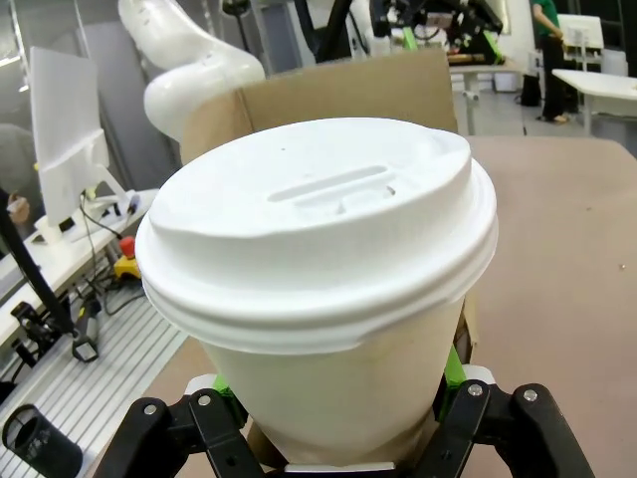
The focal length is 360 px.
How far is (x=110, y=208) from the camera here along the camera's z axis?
889 millimetres

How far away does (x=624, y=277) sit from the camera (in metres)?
0.265

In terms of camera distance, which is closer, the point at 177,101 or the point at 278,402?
the point at 278,402

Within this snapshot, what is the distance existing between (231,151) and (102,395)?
0.582 meters

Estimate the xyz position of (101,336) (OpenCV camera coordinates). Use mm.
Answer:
(-437, 178, 621)

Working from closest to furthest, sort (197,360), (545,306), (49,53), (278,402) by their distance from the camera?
(278,402) < (545,306) < (197,360) < (49,53)

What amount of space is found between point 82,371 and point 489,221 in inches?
28.05

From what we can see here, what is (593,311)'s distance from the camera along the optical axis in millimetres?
249

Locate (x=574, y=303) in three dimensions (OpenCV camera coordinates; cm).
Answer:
(22.8, 5.0, 26.4)

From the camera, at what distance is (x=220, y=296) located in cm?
6.3

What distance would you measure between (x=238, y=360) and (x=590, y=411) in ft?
0.801

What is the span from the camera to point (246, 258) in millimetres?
60

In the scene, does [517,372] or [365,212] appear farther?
[517,372]

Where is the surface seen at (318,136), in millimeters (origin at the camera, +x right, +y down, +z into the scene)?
(0, -32, 101)

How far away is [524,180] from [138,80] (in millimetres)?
3698

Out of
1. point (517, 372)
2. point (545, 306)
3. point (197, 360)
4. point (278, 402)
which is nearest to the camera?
point (278, 402)

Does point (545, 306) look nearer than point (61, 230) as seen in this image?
Yes

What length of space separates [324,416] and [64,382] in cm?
68.2

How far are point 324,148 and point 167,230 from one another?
0.152ft

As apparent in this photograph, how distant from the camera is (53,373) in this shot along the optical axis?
545 mm

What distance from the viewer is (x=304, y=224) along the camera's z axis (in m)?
0.058

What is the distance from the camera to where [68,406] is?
473mm

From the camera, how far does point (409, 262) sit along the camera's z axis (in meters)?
0.062
